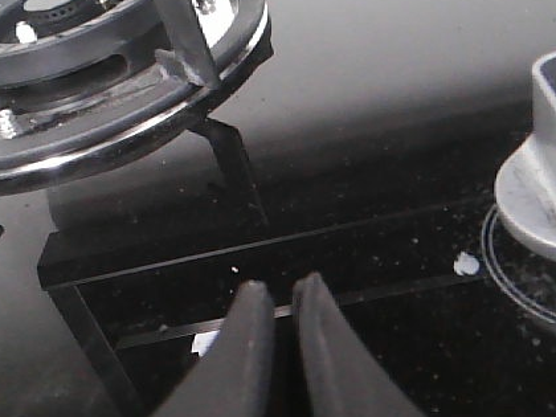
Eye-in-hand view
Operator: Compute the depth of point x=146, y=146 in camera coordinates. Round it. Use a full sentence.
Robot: Point x=146, y=146 sits 0.26 metres from the camera.
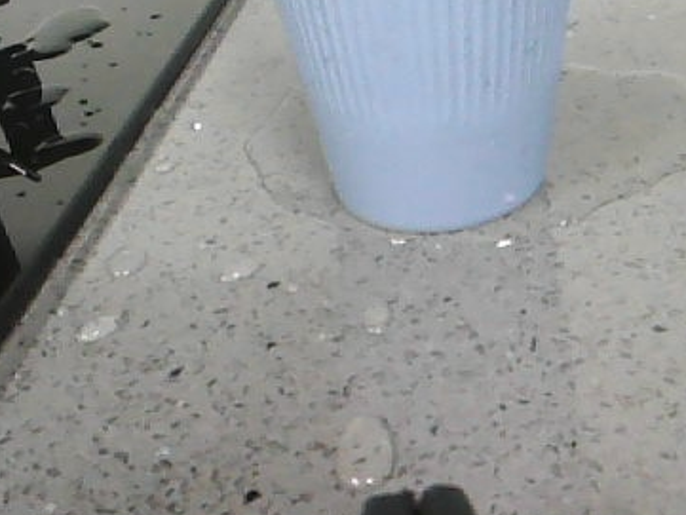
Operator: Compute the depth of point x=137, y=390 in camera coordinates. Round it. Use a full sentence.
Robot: Point x=137, y=390 sits 0.19 metres from the camera.
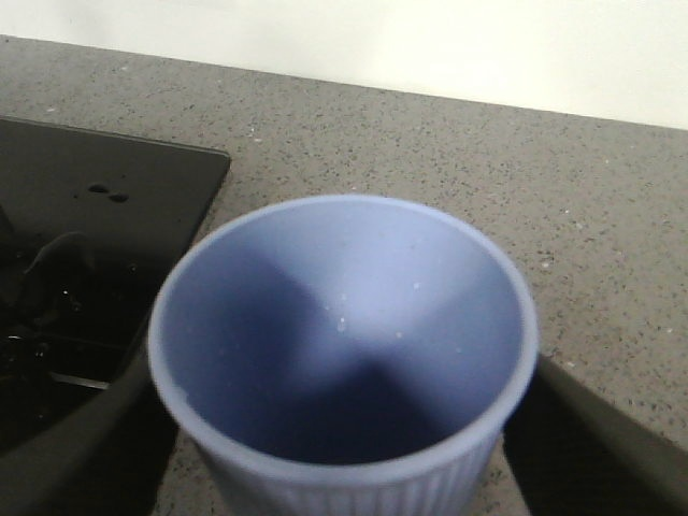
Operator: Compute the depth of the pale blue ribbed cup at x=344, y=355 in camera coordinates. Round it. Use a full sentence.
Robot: The pale blue ribbed cup at x=344, y=355 sits 0.15 metres from the camera.
